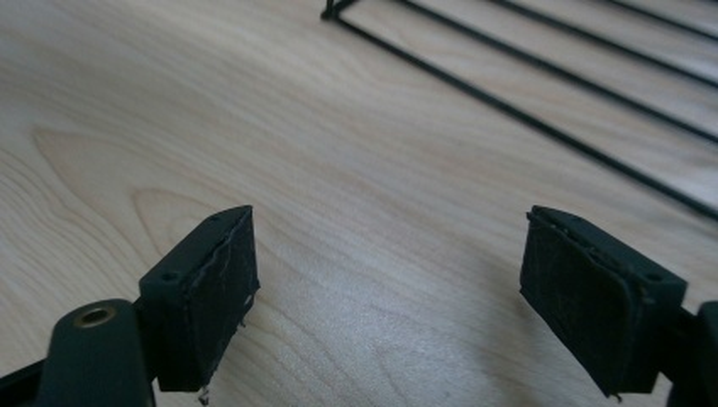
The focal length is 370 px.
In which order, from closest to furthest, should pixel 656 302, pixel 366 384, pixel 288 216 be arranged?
pixel 656 302 < pixel 366 384 < pixel 288 216

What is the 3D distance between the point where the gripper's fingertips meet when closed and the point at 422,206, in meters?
0.017

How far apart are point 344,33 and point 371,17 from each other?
0.67 inches

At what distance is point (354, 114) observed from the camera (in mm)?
144

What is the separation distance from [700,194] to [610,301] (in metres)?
0.096

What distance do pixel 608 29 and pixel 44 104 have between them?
24.7cm

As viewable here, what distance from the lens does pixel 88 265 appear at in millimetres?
115

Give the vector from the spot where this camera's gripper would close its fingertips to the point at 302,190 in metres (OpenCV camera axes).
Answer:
(-0.028, -0.011, 0.015)

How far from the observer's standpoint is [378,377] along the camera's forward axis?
9.7 centimetres

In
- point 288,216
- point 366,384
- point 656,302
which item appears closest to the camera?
point 656,302

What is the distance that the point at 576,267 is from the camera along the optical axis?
7.0 centimetres

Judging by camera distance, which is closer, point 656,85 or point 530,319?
point 530,319

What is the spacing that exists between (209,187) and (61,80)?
0.308 ft

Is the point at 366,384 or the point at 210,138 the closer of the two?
the point at 366,384

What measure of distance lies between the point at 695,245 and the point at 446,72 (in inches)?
4.10

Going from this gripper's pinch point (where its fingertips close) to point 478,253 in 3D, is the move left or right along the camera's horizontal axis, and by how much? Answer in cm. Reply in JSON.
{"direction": "right", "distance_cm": 2.8}

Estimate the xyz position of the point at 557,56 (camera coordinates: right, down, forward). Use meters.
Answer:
(0.086, -0.063, 0.158)

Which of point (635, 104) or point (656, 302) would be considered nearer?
point (656, 302)

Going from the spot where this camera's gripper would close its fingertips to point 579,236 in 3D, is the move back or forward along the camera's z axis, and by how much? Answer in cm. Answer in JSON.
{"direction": "back", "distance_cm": 4.2}

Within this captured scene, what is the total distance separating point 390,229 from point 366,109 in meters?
0.053

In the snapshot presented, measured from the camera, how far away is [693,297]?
0.106 meters

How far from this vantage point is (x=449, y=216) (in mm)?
121

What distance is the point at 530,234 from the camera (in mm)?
84

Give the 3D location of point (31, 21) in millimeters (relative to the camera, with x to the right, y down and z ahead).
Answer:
(-160, -89, 180)

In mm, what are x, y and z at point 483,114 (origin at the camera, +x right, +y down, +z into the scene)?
(49, -34, 143)

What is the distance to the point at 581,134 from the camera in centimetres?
13.7

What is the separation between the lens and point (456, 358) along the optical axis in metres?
0.099
